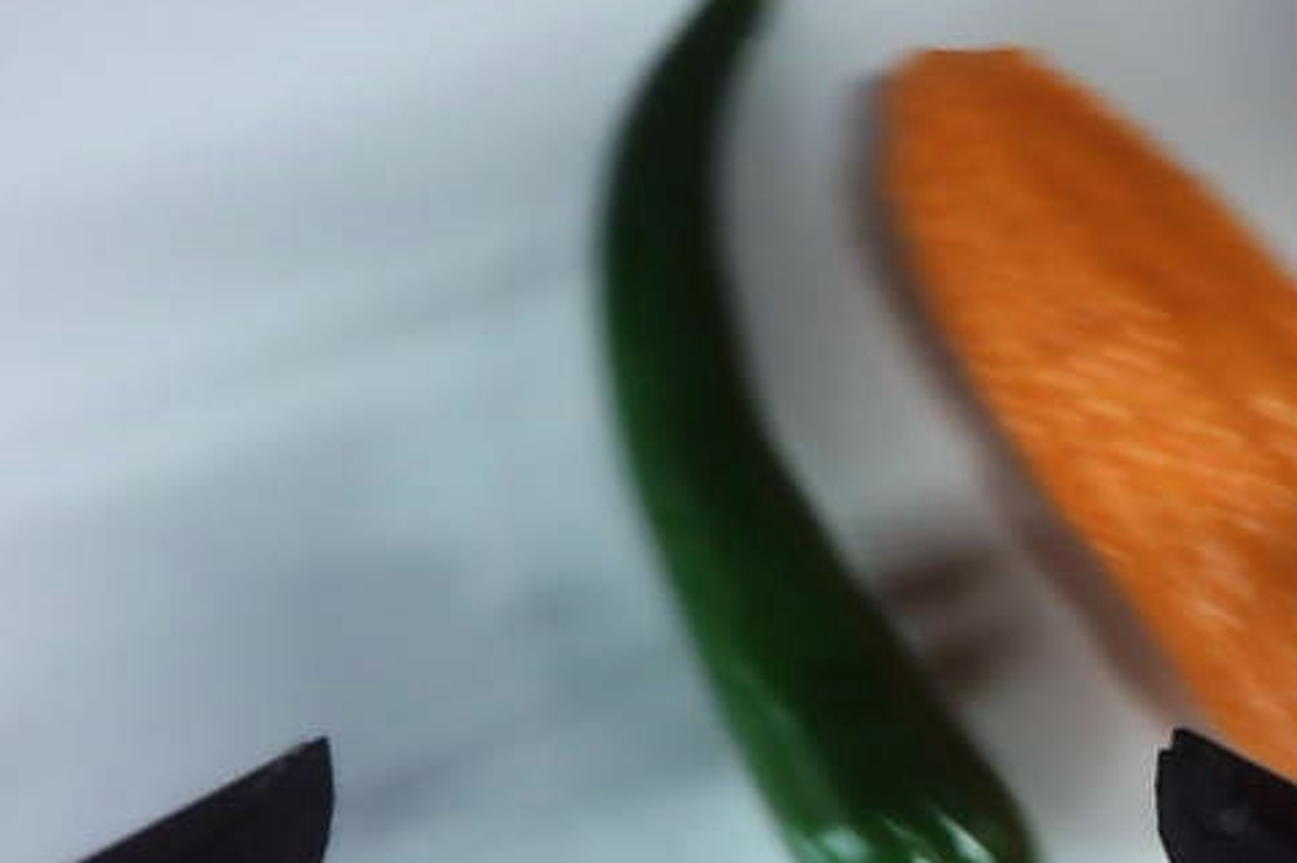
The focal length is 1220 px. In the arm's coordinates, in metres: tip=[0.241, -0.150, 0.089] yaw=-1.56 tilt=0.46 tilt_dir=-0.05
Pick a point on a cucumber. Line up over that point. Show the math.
Cucumber: at (786, 583)
Spot straight below the gripper: (745, 758)
Gap right in the image ≈ 0.006 m
Gap up in the image ≈ 0.022 m
Image right, in the arm's axes = (cos(yaw), sin(yaw)) = (cos(-1.56), sin(-1.56)) = (0.011, -1.000)
Image up, in the arm's axes = (-sin(yaw), cos(yaw)) = (1.000, 0.011)
Move = gap right × image right + gap up × image up = 0.006 × (0.011, -1.000) + 0.022 × (1.000, 0.011) = (0.022, -0.006) m
Goal = tip + move = (0.241, -0.150) + (0.022, -0.006) = (0.263, -0.156) m
Length of the move = √(0.022² + (-0.006)²) = 0.023 m
Lined up to begin with (within 0.02 m)? 0.023 ≥ 0.02, so no
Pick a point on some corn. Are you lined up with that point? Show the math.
Corn: at (1220, 500)
Spot straight below the gripper: (745, 758)
Gap right in the image ≈ 0.061 m
Gap up in the image ≈ 0.032 m
Image right, in the arm's axes = (cos(yaw), sin(yaw)) = (cos(-1.56), sin(-1.56)) = (0.011, -1.000)
Image up, in the arm's axes = (-sin(yaw), cos(yaw)) = (1.000, 0.011)
Move = gap right × image right + gap up × image up = 0.061 × (0.011, -1.000) + 0.032 × (1.000, 0.011) = (0.033, -0.061) m
Goal = tip + move = (0.241, -0.150) + (0.033, -0.061) = (0.274, -0.211) m
Length of the move = √(0.033² + (-0.061)²) = 0.069 m
Lined up (within 0.02 m)? 0.069 ≥ 0.02, so no
